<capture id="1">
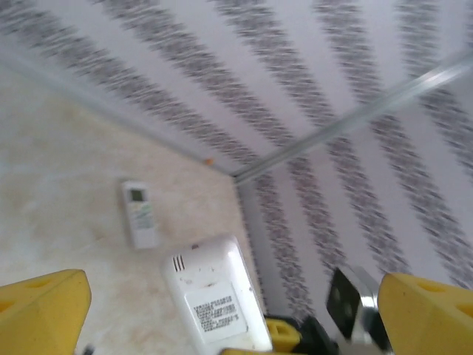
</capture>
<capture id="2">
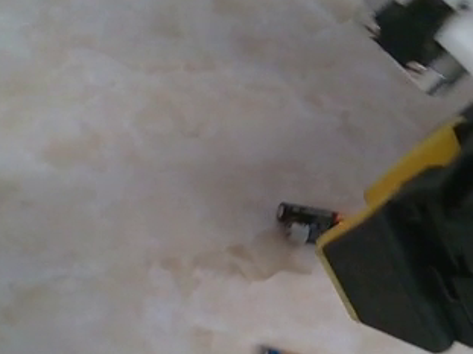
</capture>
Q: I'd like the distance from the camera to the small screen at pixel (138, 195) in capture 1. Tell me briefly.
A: About 0.559 meters.
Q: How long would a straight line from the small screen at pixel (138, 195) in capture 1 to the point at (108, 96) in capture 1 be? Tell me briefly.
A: About 0.220 meters.
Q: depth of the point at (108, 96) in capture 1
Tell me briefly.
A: About 0.599 meters from the camera.
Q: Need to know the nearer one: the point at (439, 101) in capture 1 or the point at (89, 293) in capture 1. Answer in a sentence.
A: It looks like the point at (89, 293) in capture 1 is nearer.
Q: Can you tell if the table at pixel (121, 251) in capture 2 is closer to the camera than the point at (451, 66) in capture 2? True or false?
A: false
